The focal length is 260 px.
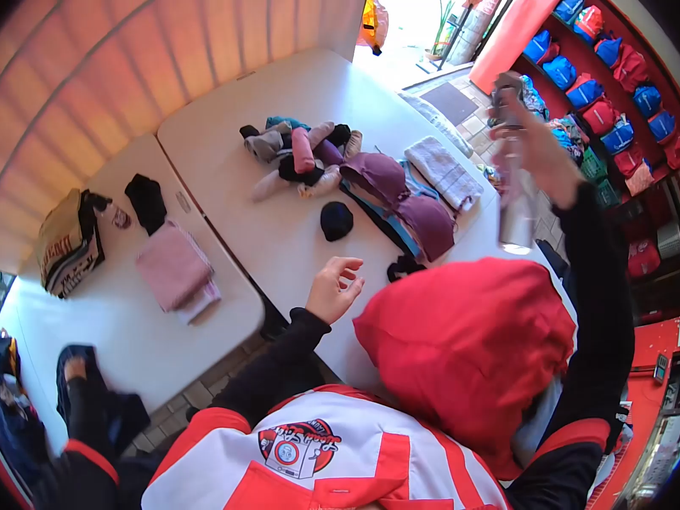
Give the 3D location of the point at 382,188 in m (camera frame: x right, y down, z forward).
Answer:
(0.096, -0.150, 0.577)

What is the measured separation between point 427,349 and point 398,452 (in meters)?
0.12

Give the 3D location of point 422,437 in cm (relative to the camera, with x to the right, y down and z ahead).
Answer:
(8.5, 18.5, 20.9)

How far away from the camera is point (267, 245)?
1.915 feet

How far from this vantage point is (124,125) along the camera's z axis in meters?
0.53

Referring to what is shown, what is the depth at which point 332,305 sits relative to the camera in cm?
36.2

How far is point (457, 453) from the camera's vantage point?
0.19m

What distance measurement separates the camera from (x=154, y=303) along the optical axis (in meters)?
0.46

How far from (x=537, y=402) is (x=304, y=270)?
0.57 meters

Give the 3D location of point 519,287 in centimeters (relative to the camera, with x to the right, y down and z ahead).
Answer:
(23.1, 4.2, 27.5)

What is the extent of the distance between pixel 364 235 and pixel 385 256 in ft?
0.23

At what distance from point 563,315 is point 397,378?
274 millimetres

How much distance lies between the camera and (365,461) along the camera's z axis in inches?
7.00

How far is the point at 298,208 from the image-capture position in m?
0.61

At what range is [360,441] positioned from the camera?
0.20 meters

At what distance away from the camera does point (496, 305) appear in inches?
10.66
